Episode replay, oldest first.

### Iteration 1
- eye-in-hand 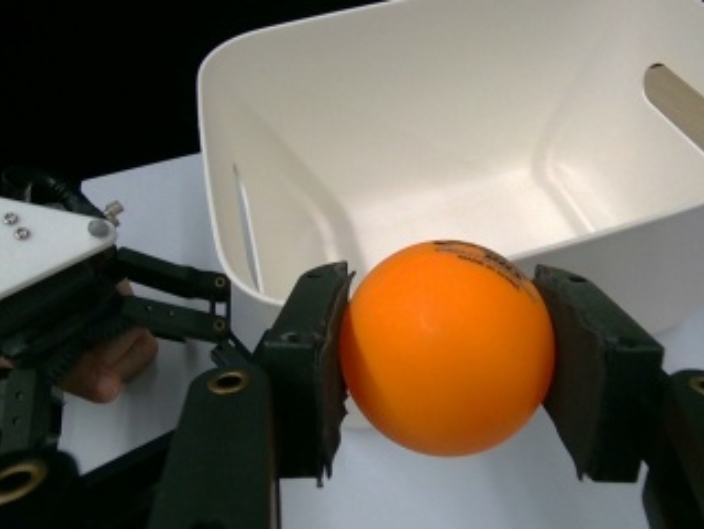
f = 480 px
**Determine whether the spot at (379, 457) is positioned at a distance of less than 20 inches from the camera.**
yes


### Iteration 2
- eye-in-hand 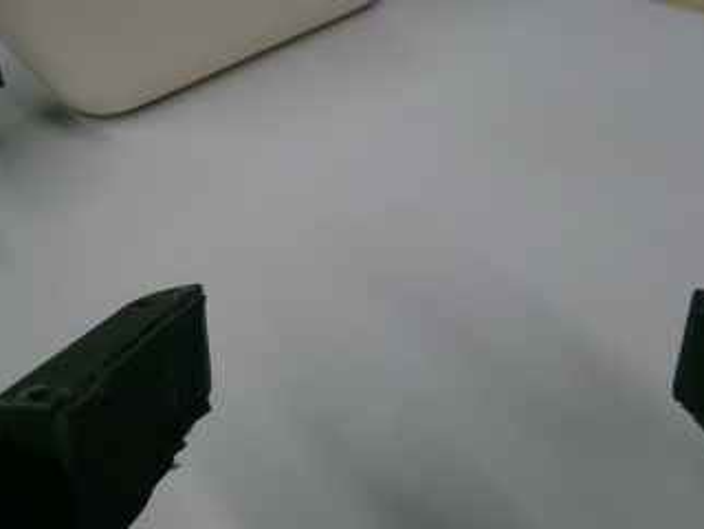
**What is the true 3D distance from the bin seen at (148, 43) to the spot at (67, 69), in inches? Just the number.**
1.7

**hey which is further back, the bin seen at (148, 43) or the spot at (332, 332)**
bin seen at (148, 43)

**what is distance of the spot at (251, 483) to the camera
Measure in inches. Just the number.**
5.8

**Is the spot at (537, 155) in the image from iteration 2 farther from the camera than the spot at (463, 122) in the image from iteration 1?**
no

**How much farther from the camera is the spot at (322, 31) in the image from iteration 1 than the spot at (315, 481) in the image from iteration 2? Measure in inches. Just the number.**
4.6

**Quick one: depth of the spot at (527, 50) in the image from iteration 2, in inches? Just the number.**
11.8

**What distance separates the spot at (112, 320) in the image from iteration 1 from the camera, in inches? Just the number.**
9.2

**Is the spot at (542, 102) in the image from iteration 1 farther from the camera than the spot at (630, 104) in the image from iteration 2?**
yes

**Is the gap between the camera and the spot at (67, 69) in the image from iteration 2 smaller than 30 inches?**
yes

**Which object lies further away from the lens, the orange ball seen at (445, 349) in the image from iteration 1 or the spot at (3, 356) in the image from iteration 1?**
spot at (3, 356) in the image from iteration 1

